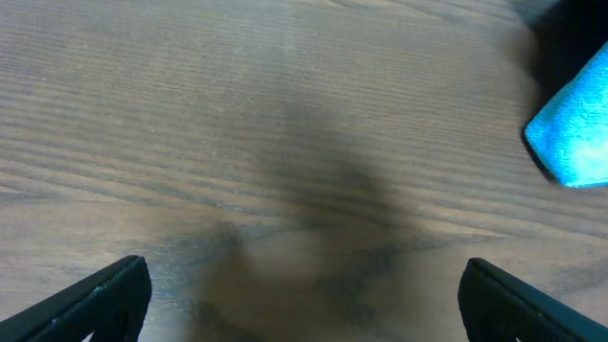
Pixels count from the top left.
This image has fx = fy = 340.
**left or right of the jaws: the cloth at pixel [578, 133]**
right

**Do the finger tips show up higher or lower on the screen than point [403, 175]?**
lower

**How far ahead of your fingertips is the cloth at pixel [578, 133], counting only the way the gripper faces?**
115 millimeters

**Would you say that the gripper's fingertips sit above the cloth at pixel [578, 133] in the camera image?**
no

